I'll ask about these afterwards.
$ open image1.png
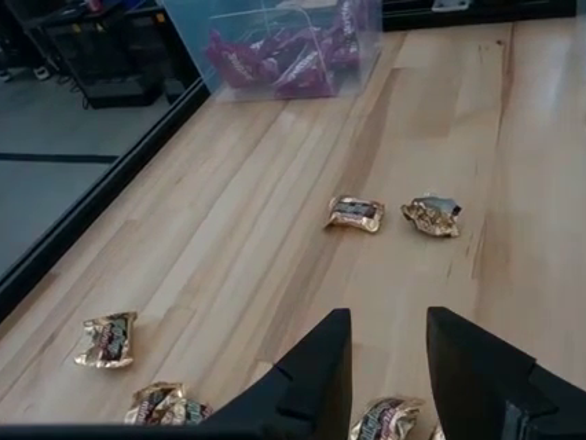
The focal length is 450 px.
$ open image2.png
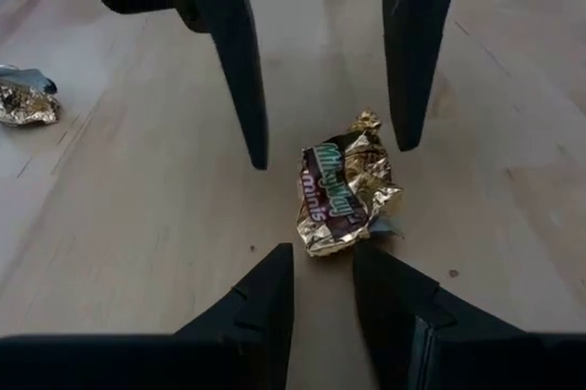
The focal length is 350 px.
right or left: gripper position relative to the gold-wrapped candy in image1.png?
right

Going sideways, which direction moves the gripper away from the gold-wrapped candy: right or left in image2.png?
right

